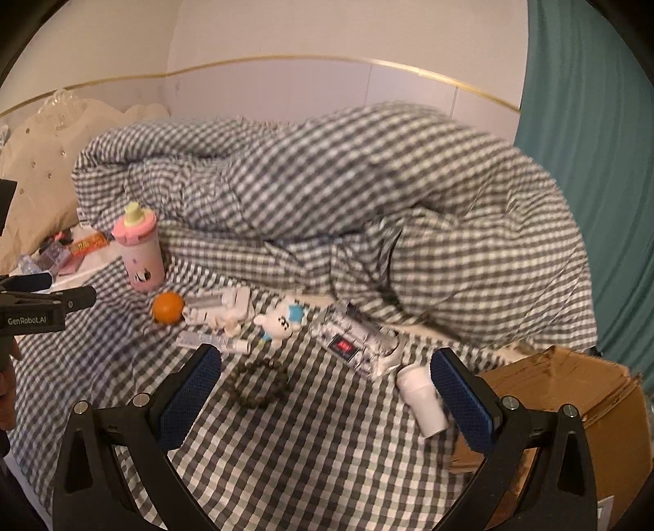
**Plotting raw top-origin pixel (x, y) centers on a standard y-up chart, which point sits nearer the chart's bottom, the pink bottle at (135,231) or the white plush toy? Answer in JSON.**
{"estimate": "the pink bottle"}

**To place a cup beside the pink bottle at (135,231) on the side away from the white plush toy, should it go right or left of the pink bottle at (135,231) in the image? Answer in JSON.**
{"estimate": "left"}

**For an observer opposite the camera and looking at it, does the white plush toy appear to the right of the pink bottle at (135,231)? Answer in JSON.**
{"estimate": "no"}

